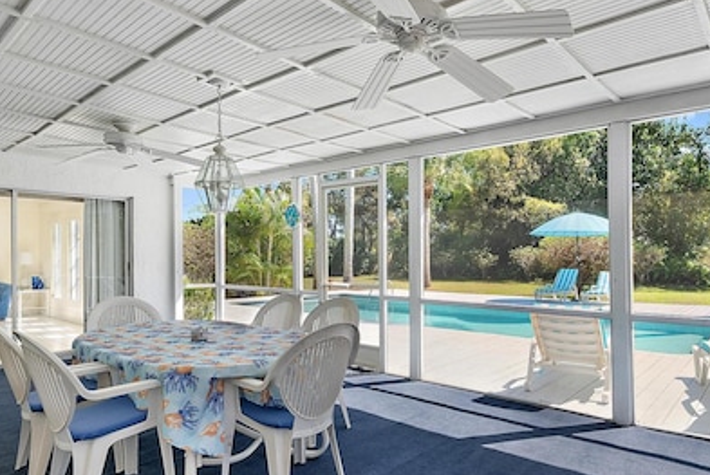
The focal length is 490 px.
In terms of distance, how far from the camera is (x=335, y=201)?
6375 millimetres

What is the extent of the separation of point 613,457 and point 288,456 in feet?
7.37

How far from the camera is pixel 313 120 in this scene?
4.57 metres

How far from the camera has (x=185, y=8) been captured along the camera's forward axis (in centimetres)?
262

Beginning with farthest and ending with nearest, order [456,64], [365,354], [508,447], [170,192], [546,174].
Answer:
[170,192], [365,354], [546,174], [508,447], [456,64]

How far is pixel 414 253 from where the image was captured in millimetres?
5472

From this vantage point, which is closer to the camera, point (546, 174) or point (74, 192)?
point (546, 174)

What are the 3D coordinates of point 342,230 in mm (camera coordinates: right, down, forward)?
(-147, -79, 6276)

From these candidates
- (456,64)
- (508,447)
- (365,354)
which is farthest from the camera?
(365,354)

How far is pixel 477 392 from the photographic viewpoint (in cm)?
477

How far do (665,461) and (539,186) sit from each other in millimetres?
2603

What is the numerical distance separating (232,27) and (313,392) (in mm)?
2042

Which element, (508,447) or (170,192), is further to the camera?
(170,192)

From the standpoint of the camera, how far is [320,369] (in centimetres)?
256

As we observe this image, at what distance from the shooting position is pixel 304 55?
10.2 ft

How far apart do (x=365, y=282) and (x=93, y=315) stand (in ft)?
9.69

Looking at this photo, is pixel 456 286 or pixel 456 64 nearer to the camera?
pixel 456 64

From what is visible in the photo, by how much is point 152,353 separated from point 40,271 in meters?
7.38

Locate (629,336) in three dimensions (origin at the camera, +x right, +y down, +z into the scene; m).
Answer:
(2.27, 0.82, 3.92)

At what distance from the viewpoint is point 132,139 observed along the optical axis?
4674 mm

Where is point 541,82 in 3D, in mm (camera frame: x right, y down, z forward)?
(1354, -1117, 3555)

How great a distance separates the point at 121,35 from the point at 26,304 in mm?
7909

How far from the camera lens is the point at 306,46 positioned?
2205 millimetres
